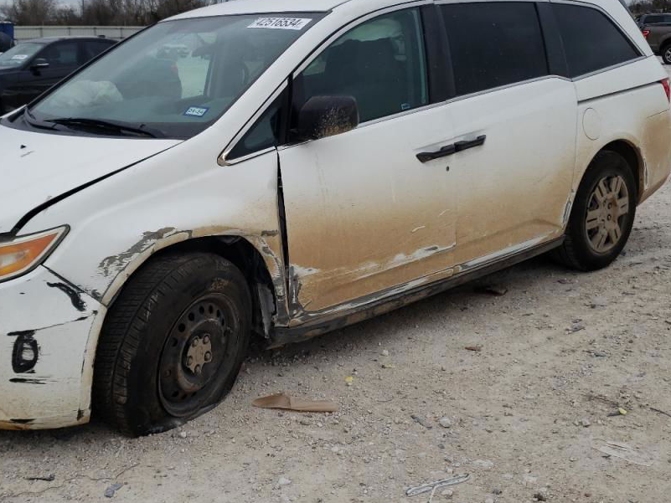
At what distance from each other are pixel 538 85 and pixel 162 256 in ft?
8.14

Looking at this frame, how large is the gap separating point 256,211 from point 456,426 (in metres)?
1.20

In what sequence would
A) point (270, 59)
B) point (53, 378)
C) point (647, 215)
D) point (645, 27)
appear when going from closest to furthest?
point (53, 378), point (270, 59), point (647, 215), point (645, 27)

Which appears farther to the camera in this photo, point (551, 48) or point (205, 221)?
point (551, 48)

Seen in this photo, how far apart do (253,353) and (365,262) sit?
0.79 m

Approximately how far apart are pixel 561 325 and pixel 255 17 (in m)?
2.29

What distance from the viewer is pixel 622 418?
3662mm

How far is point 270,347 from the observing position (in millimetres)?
3817

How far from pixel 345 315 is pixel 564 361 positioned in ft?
3.64

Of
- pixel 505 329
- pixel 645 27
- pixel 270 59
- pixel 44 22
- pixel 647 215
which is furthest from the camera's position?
pixel 44 22

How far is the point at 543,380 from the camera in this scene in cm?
400

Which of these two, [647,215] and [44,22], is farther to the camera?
[44,22]

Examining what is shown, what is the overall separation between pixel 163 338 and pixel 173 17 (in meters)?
2.28

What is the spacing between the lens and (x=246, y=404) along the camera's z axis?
3.68 meters

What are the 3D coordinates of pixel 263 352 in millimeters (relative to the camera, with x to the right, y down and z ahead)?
(-361, 503, 4220)

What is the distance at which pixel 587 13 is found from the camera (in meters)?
5.25

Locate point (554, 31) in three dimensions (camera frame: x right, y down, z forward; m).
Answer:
(1.26, -1.28, 4.94)

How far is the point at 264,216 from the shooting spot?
3.48 meters

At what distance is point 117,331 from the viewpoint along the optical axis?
311 centimetres

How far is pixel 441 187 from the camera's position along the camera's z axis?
4.11 metres

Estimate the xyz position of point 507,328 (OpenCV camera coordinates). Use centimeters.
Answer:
(90, 40, 461)

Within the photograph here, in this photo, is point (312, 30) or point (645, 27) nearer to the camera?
point (312, 30)

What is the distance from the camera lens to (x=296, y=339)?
3.77 metres
